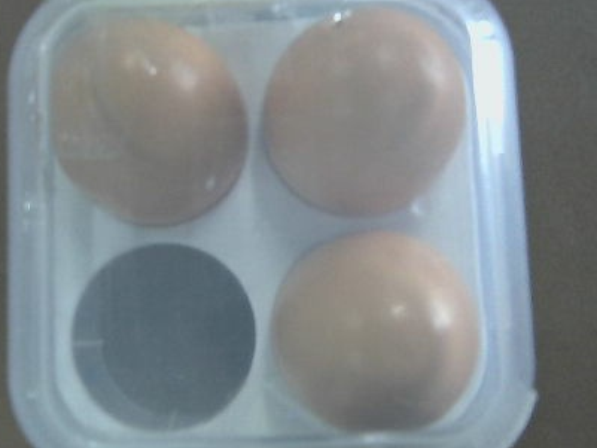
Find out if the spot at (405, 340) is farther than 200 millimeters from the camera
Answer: no
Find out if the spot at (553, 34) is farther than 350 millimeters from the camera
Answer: no
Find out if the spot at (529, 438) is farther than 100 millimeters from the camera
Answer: yes
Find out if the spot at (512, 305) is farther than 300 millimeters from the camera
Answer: no
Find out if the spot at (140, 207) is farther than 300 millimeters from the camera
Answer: no
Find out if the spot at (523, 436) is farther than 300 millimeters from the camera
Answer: no
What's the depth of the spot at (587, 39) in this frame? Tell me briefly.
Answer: About 199 millimeters.
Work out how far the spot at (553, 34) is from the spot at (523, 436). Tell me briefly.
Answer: That's roughly 111 millimeters.
